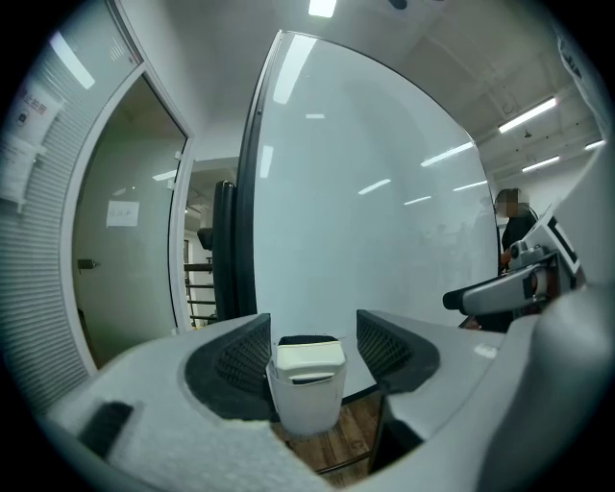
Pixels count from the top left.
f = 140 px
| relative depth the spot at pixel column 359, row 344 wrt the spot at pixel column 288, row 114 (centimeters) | -8 |
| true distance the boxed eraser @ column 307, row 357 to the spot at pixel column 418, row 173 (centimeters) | 35 |
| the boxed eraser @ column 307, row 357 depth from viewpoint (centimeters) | 10 |
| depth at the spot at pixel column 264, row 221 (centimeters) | 15 |
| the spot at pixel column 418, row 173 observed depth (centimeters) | 23 |
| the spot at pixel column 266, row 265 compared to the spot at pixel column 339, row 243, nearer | spot at pixel column 266, row 265 |
